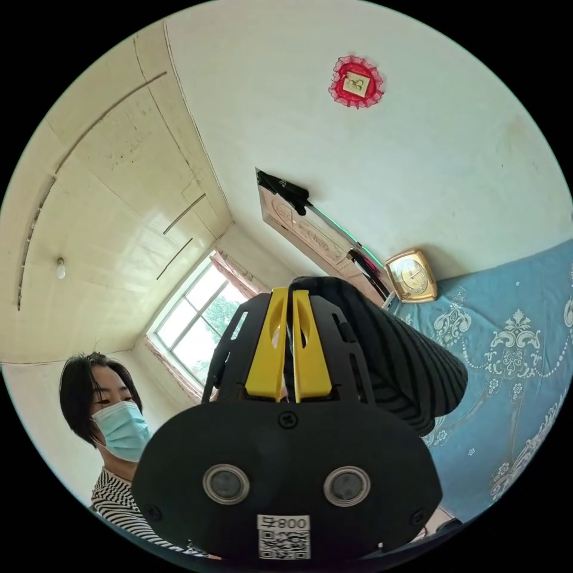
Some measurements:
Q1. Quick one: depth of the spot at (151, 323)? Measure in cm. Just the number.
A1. 261.6

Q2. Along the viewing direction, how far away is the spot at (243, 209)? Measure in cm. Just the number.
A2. 215.0

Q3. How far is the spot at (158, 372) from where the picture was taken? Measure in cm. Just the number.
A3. 248.2

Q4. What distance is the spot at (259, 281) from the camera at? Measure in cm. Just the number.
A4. 272.5

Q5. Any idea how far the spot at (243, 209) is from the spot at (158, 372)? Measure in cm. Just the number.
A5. 335.7

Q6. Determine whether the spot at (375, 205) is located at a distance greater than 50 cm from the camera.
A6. Yes

